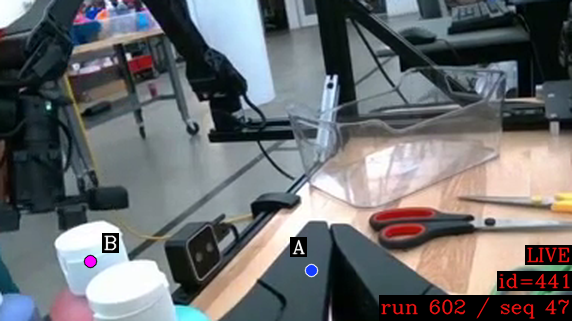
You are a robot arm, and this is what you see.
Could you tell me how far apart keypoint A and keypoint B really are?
16.2 cm.
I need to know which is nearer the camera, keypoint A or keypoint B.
Keypoint A.
